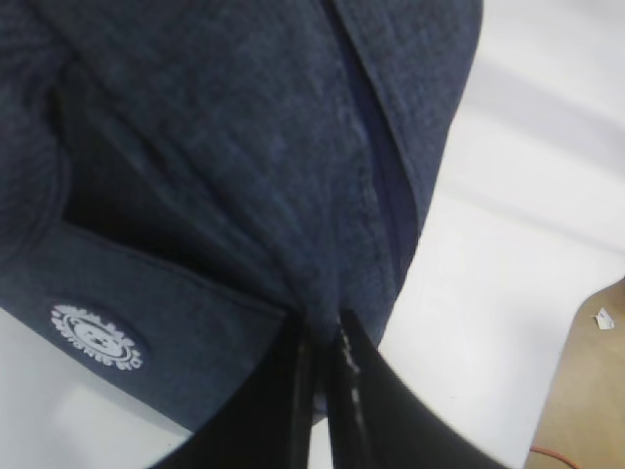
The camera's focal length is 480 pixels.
How much farther the point at <286, 328> is than the point at <440, 447> from the camera: 4.0 cm.
The point at <332, 363> sits 9.6 cm from the camera.
The actual distance between the point at <286, 328> and the point at <332, 363> is close to 1.5 cm.
From where the picture was taken, the point at <261, 443> is about 6.7 cm away.
The point at <373, 358> is at a depth of 9.2 cm.
Looking through the camera, the point at <283, 423> is about 7.3 cm away.
